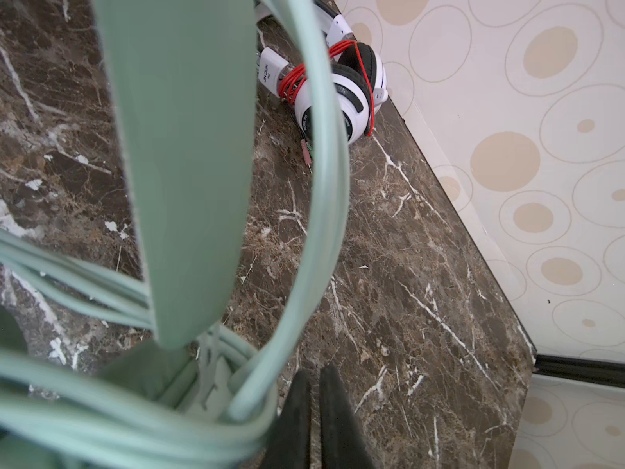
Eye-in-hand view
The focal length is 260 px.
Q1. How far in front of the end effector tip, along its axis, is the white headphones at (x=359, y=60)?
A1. 33 cm

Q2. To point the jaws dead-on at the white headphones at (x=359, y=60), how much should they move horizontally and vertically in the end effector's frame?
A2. 6 cm to the right / 12 cm up

